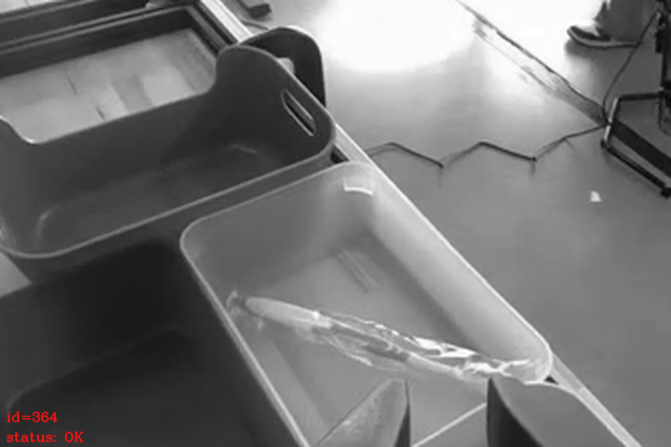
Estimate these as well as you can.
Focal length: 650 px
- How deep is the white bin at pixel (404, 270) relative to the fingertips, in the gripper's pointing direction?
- 29.1 cm
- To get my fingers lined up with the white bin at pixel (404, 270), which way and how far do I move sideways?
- 0.6 cm to the left
